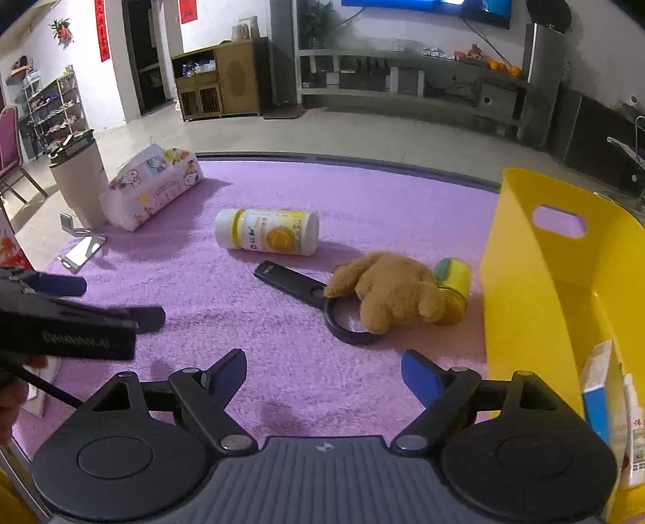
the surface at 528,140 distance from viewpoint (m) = 1.7
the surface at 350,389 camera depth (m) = 0.2
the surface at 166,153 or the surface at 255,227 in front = surface at 255,227
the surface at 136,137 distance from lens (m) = 2.1
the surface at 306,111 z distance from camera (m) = 2.0
